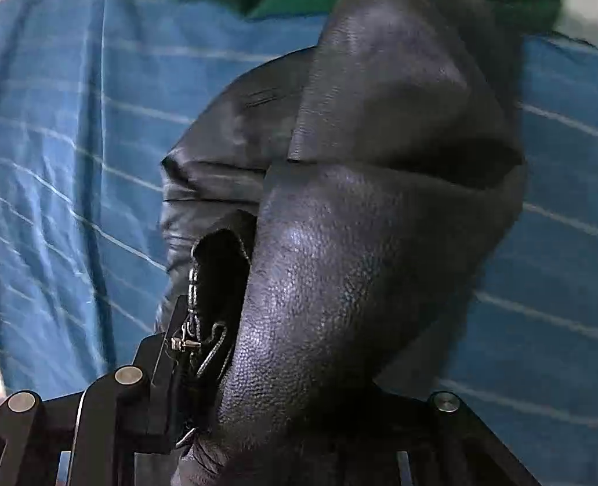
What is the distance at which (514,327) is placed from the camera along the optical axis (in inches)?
8.69

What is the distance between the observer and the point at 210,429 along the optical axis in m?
0.08

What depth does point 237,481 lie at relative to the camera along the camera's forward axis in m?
0.08

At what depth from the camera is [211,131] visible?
249 millimetres

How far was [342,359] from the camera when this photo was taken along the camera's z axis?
0.231 ft

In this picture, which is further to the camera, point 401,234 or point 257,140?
point 257,140

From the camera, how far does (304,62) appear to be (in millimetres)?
244

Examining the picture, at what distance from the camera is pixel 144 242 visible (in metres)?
0.31

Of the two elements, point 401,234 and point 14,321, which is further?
point 14,321

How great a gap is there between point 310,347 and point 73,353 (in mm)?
418

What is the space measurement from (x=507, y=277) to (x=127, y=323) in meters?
0.33

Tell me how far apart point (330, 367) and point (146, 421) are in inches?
1.62

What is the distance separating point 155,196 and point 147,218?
2.2 cm

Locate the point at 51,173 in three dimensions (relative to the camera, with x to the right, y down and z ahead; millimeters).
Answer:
(-313, -86, 379)

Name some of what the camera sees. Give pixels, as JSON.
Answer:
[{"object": "zipper", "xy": [196, 314]}]

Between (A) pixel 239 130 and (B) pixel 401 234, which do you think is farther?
(A) pixel 239 130

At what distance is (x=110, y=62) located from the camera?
1.112 feet

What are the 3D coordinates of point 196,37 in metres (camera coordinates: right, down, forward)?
(-0.092, -0.197, 0.298)
